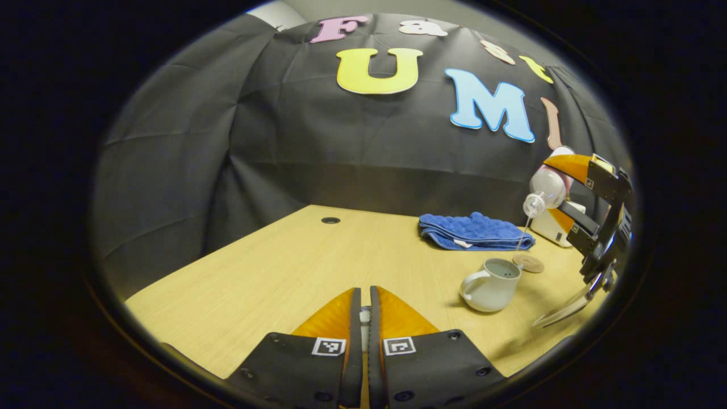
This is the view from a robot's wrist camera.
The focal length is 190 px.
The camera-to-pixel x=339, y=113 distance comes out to 559 mm.
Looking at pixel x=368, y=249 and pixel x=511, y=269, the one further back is pixel x=368, y=249.
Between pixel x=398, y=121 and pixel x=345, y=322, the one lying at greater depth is pixel x=398, y=121.
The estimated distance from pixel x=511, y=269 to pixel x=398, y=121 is 577 mm.
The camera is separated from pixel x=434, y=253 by 374 mm.
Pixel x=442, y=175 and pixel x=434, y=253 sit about 336 mm from each other.
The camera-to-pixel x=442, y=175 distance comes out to 575 mm.
